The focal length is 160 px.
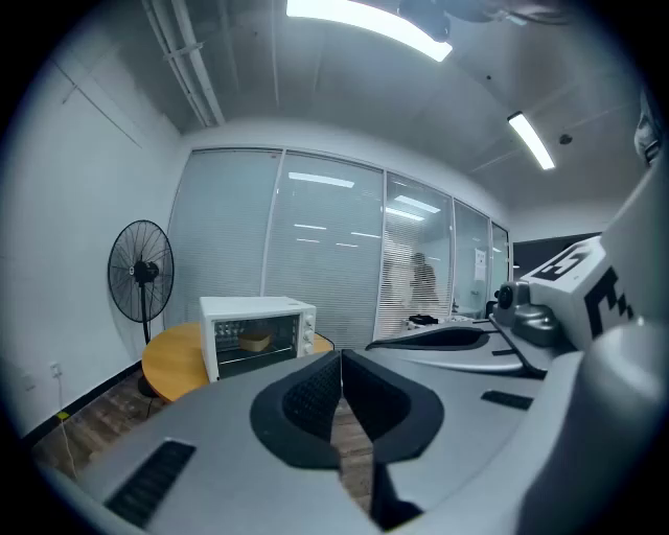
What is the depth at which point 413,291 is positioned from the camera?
1603mm

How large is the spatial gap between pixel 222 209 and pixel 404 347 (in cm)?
168.5

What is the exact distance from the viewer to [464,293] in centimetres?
179.6

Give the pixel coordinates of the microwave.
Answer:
[256,333]

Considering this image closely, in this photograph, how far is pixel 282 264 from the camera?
133.0cm

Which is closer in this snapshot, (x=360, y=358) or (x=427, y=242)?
(x=360, y=358)

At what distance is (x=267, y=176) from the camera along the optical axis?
1.313 meters

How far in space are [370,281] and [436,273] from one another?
88.0 cm

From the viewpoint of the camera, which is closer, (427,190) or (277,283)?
(277,283)

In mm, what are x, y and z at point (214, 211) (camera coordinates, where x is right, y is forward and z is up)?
(-1125, 1208, 532)

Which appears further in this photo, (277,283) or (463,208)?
(463,208)

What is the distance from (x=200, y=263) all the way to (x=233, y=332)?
1020 mm

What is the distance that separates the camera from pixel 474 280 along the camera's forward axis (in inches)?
72.64

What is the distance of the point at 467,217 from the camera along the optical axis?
184.9 centimetres

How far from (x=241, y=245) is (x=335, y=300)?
972 millimetres

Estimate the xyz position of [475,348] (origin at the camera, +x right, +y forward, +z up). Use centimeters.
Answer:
(9.0, 7.6, -5.2)

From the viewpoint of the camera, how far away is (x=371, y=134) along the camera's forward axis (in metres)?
1.560

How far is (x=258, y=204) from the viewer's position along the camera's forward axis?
1.296 metres
